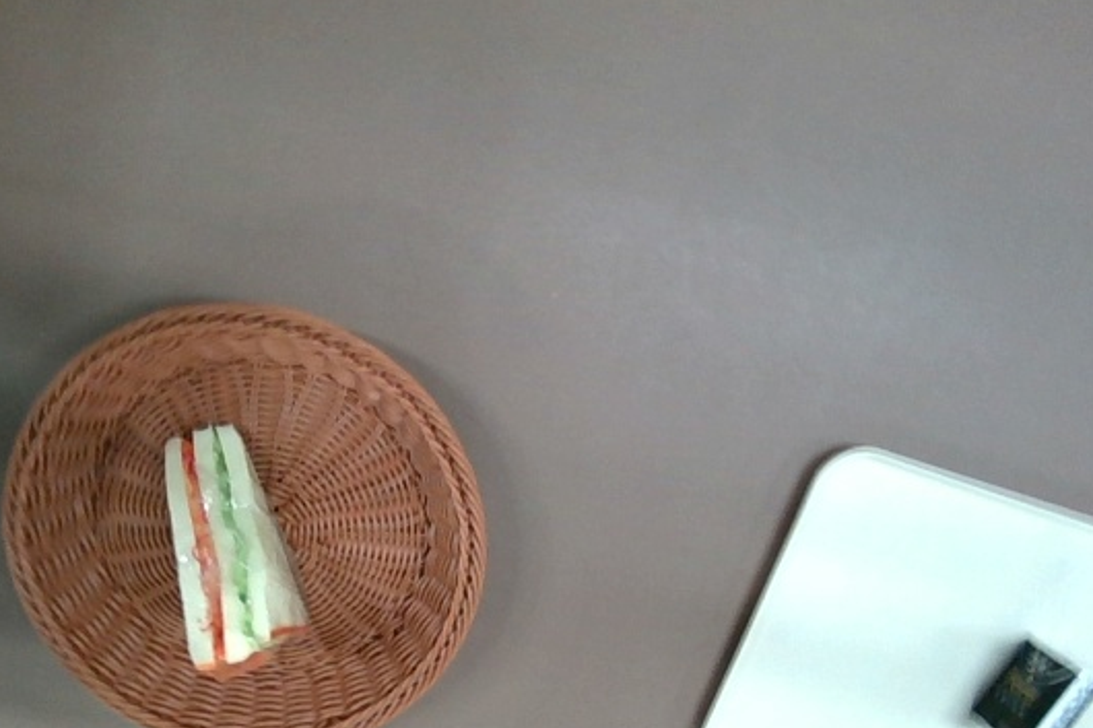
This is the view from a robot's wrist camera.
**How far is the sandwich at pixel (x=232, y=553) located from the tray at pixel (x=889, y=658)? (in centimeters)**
Around 46.9 centimeters.

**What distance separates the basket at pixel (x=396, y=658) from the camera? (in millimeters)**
Its depth is about 533 millimeters.

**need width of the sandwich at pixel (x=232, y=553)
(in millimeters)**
Best guess: 61 millimeters.

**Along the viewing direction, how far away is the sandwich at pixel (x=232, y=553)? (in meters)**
Close to 0.452 meters.

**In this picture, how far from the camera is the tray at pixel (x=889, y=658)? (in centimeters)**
Around 58.5 centimeters.

